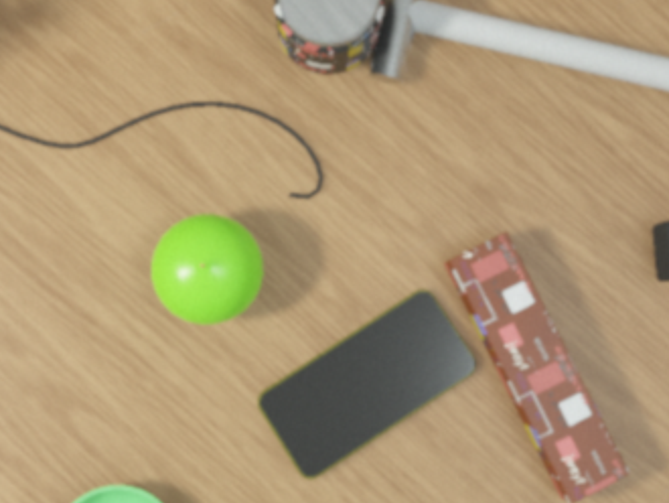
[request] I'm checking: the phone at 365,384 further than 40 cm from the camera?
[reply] yep
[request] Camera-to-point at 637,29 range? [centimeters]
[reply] 92.2
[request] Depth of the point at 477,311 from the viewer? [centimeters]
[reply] 86.6
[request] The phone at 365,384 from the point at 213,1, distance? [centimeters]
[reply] 31.9
